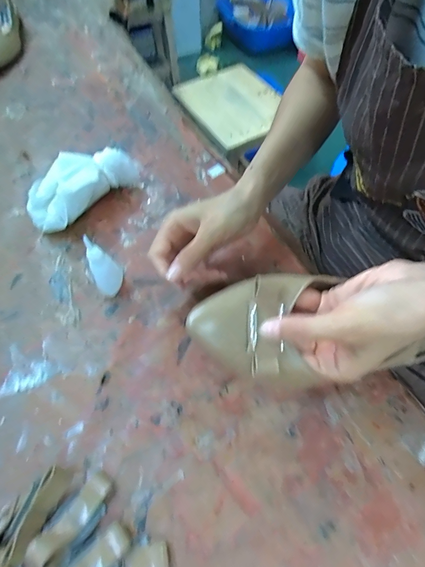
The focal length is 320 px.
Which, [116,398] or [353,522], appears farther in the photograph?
[116,398]

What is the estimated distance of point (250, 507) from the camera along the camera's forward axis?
0.25 meters

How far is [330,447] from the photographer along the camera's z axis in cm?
27.1

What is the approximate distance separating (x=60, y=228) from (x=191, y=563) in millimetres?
353

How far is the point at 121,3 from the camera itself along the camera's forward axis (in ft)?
2.49

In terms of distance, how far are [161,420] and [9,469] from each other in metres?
0.13

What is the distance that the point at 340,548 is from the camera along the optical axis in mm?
238

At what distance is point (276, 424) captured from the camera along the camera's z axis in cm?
28.0

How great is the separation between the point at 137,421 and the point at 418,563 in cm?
23.8

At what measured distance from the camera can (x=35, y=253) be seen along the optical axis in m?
0.39

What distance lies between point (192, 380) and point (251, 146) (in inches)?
26.80

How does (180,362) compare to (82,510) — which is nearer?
(82,510)

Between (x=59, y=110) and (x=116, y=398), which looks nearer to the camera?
(x=116, y=398)

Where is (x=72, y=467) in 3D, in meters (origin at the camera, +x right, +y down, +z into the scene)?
(-0.117, 0.154, 0.266)

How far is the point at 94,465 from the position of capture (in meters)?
0.27

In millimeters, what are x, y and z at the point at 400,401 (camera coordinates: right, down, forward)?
(170, 107, 289)

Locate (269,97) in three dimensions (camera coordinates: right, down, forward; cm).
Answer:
(15.8, -51.1, 87.6)

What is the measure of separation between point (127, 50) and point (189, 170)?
358 millimetres

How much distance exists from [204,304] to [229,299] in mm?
19

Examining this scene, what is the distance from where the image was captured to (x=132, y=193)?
43.4cm

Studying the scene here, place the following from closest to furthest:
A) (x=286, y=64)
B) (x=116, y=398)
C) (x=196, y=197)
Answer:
(x=116, y=398), (x=196, y=197), (x=286, y=64)

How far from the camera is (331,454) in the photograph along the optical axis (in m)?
0.27

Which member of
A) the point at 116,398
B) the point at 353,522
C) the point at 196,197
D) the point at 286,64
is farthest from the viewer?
the point at 286,64
